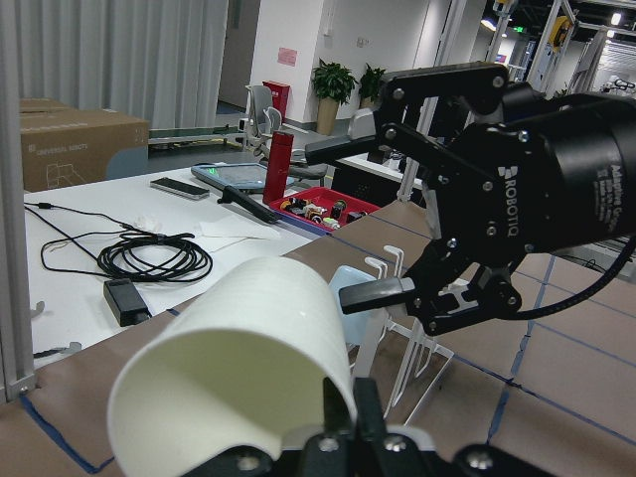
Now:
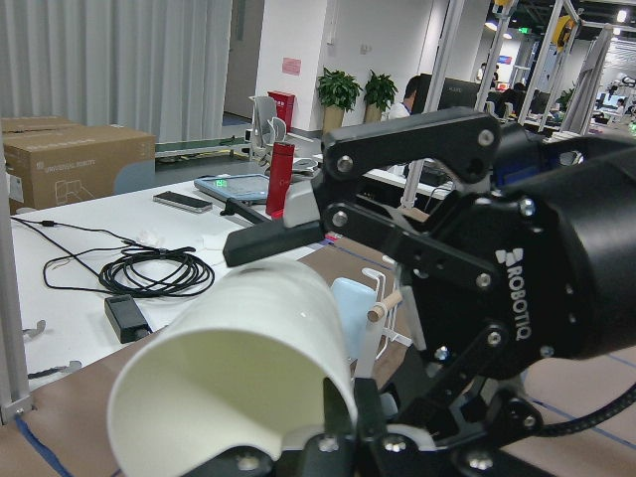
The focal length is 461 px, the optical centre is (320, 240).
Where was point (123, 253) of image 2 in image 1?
[122, 238]
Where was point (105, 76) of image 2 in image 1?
[99, 59]
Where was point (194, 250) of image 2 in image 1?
[192, 237]
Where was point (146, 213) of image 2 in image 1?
[143, 198]
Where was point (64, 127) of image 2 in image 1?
[56, 110]
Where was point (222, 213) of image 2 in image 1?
[219, 200]
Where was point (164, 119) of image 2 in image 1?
[157, 106]
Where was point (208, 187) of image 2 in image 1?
[205, 174]
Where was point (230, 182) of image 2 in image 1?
[226, 170]
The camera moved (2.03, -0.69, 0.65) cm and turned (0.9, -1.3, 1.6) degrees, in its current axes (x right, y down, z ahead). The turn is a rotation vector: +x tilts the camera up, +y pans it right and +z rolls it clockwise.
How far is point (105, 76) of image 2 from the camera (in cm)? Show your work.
In image 1: (99, 59)
Lens distortion: small
Corrected for the turn = (99, 59) rotated by (-0.9, 1.3, -1.6) degrees = (108, 75)
Parallax in x = 108 - 105 = 3 px, too small to triangulate
Depth by eye ≈ 362.1 cm
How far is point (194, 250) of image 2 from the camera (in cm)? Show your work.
In image 1: (192, 237)
Lens distortion: small
Corrected for the turn = (192, 237) rotated by (-0.9, 1.3, -1.6) degrees = (203, 248)
Parallax in x = 203 - 194 = 9 px, too small to triangulate
Depth by eye ≈ 109.4 cm
